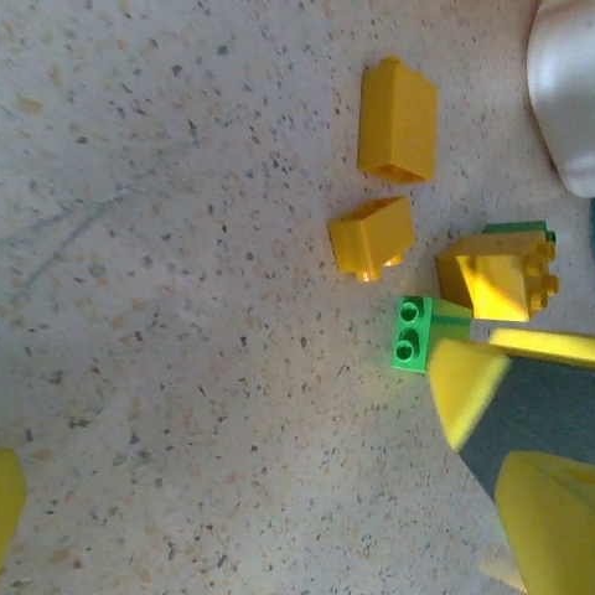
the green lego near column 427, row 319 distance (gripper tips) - 13cm
